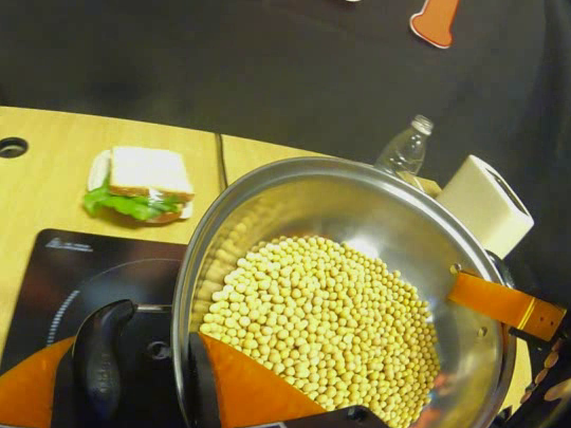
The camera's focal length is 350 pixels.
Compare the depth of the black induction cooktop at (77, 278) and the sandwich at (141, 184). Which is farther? The sandwich
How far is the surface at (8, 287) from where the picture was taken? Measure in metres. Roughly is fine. 0.23m
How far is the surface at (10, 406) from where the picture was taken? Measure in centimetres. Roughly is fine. 6cm
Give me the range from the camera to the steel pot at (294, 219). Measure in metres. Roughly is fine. 0.27m
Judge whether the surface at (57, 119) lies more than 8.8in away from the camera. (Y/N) Y
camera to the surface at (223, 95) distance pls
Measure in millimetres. 618mm
